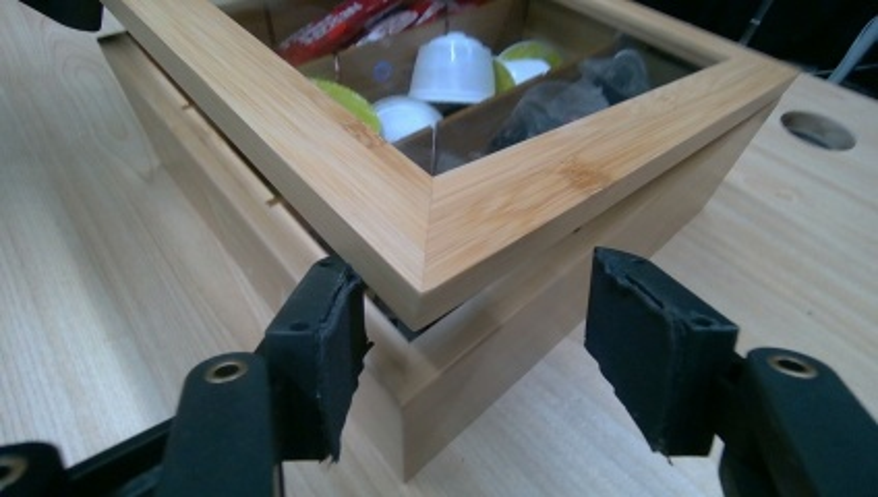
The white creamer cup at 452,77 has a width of 3.9 centimeters.
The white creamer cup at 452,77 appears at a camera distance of 21.9 centimeters.
